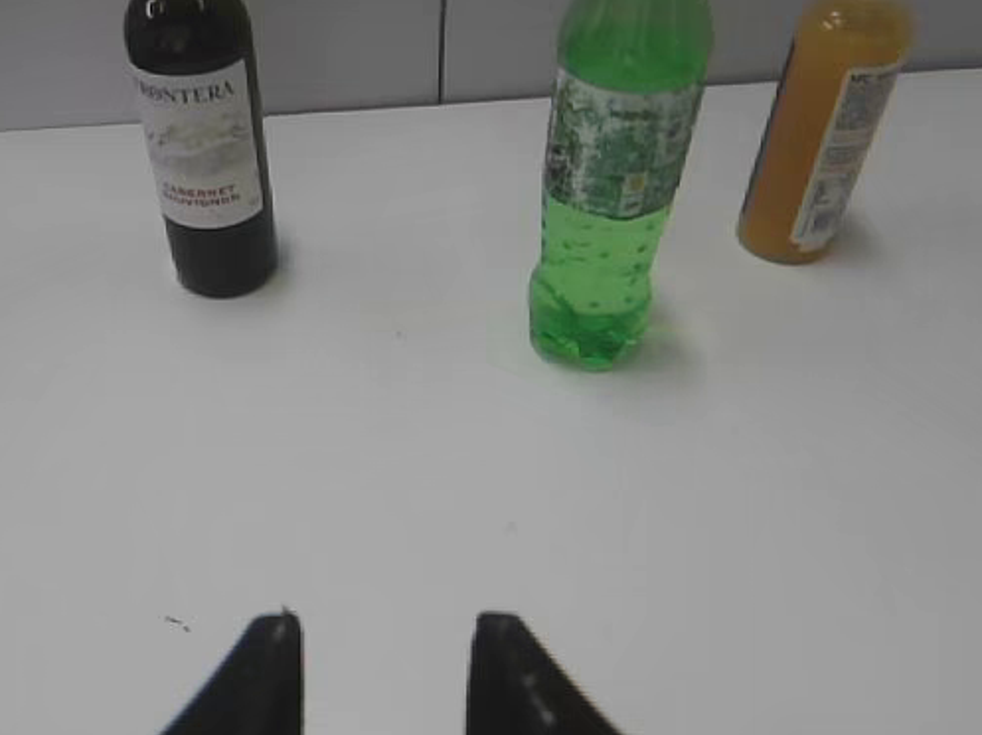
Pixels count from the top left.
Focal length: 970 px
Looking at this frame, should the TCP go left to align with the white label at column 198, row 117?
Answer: Yes.
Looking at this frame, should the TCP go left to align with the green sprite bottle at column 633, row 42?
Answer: No.
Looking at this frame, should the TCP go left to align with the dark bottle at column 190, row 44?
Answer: Yes.
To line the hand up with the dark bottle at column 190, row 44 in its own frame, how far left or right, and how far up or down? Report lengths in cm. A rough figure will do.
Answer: Left 9 cm and up 8 cm.
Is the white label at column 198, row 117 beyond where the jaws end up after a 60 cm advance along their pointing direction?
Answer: No.
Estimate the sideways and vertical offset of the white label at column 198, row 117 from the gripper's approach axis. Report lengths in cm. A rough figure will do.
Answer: Left 9 cm and up 5 cm.
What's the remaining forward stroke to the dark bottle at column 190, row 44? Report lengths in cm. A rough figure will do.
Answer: About 39 cm.
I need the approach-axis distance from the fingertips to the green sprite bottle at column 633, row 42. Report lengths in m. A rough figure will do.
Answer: About 0.31 m.
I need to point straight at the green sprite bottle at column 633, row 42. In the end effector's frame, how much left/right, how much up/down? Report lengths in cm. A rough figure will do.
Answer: Right 10 cm and up 8 cm.
